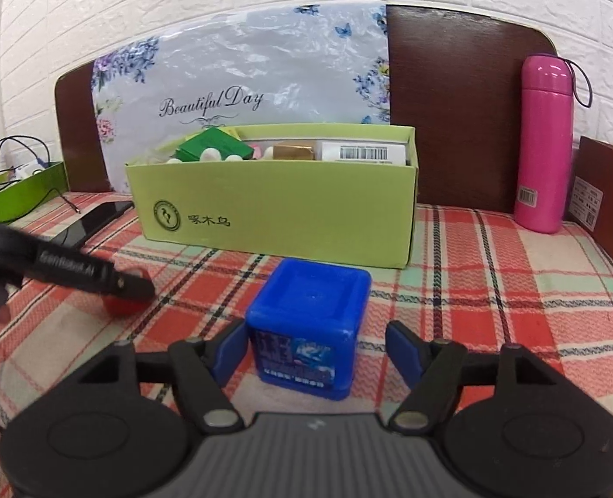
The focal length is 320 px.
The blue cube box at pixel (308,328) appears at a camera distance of 5 in.
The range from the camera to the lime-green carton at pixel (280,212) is 10 in.
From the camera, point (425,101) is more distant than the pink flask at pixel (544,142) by 3 in.
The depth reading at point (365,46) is 12 in.
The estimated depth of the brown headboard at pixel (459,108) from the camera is 13 in.
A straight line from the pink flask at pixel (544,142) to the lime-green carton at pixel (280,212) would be 11 in long.
